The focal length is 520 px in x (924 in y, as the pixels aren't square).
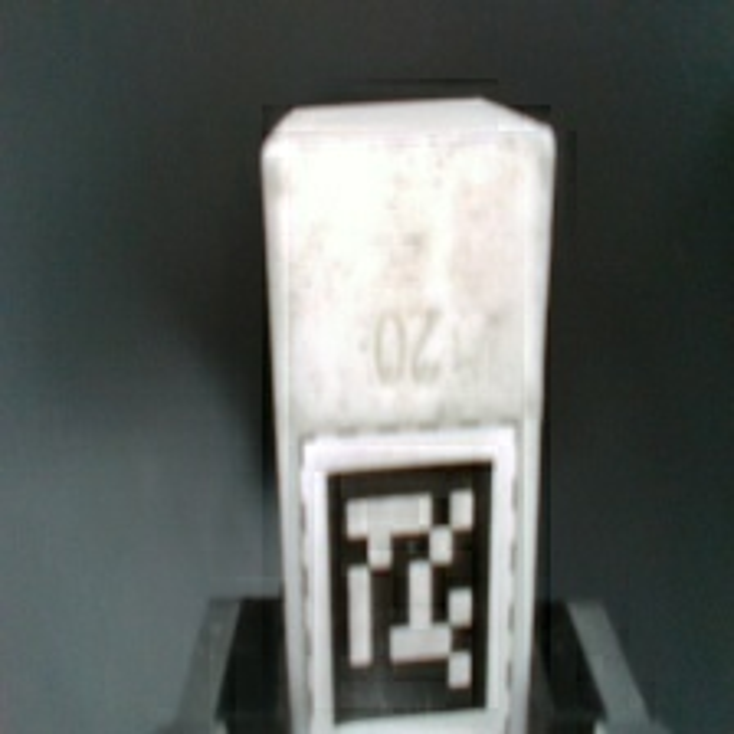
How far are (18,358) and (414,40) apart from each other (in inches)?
2.87

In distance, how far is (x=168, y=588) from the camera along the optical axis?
0.098m

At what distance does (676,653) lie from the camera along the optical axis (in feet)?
0.393

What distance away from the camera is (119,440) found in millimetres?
92

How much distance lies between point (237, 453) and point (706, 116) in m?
0.094

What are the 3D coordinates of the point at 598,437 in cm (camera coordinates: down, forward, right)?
(0.9, 10.7, 4.6)

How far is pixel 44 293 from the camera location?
0.281 feet

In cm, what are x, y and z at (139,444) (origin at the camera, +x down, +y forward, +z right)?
(0.8, 9.3, -4.2)

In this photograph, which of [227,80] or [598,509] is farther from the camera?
[598,509]

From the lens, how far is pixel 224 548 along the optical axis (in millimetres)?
99

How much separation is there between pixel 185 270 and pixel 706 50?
96mm

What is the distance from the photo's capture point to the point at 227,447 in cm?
9.5

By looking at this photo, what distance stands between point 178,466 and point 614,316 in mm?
85

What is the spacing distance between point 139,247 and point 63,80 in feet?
0.058

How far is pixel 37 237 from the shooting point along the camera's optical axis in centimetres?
8.4

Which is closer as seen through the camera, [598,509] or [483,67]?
[483,67]

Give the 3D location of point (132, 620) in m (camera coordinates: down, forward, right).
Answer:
(0.028, 0.099, -0.045)

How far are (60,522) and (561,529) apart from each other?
0.319 ft

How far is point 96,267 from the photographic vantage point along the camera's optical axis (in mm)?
86

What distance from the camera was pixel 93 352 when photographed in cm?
8.9
